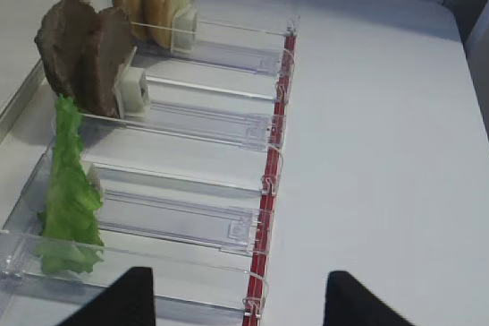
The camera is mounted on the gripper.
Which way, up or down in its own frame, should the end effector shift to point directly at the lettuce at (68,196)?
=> down
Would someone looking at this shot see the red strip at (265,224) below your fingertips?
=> no
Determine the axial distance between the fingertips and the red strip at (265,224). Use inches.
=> 8.2
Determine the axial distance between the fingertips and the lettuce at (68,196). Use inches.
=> 5.5
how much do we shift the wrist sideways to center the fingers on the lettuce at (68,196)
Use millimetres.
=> 104 left
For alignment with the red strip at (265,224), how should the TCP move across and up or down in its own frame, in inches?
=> 0.7 right, 3.0 down
